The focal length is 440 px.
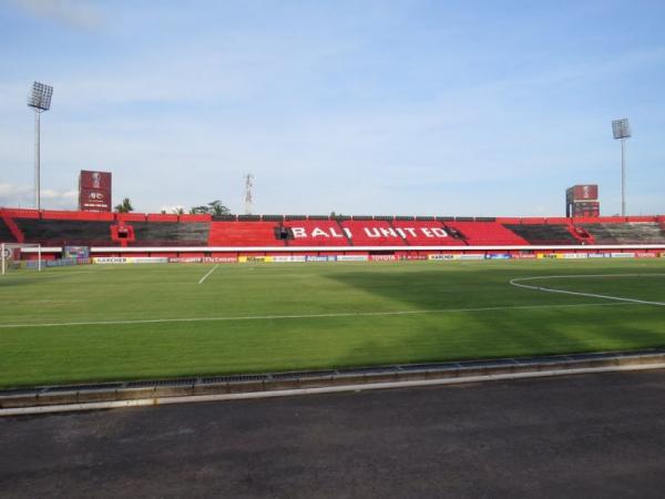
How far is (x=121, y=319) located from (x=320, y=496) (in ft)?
35.0

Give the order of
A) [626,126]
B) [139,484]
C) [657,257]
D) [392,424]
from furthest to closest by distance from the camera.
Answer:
[626,126] > [657,257] > [392,424] > [139,484]

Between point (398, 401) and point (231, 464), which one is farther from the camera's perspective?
point (398, 401)

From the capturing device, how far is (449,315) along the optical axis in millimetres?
13031

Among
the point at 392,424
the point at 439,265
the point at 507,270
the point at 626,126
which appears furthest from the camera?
the point at 626,126

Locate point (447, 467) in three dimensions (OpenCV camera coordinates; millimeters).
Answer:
(1126, 2137, 4363)

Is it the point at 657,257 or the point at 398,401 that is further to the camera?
the point at 657,257

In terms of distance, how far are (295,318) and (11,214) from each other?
5764 cm

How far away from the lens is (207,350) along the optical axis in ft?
29.5

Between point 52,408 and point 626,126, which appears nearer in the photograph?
point 52,408

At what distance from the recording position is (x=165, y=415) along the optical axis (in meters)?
5.77

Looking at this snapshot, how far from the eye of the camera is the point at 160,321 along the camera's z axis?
41.1 ft

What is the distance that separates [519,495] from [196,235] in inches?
2341

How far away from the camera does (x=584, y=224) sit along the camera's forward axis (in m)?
71.4

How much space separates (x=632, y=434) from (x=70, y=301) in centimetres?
1811

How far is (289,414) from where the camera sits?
5762mm

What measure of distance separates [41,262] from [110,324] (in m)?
37.4

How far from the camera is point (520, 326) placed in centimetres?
1137

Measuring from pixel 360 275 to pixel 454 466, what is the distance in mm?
25751

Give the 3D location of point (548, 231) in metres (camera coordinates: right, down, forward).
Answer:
(33.52, -2.84, 69.12)

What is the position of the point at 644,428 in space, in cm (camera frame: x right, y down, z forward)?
(367, 210, 523)

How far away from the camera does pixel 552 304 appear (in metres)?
15.2

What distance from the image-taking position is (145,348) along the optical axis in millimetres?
9195
